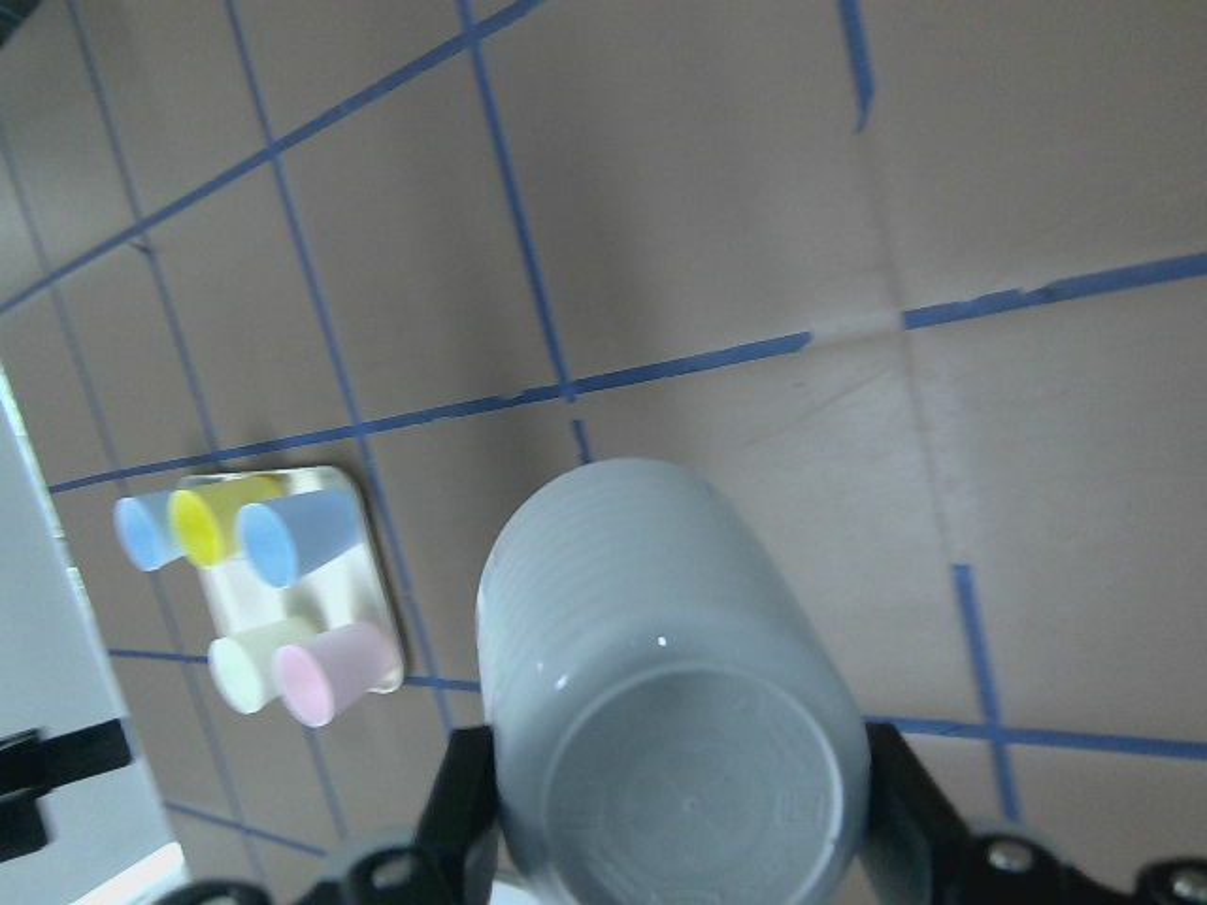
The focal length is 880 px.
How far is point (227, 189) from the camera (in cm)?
76.7
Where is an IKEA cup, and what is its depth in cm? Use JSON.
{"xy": [291, 536], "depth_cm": 71.3}
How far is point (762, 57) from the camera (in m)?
0.466
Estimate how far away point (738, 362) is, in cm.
52.3
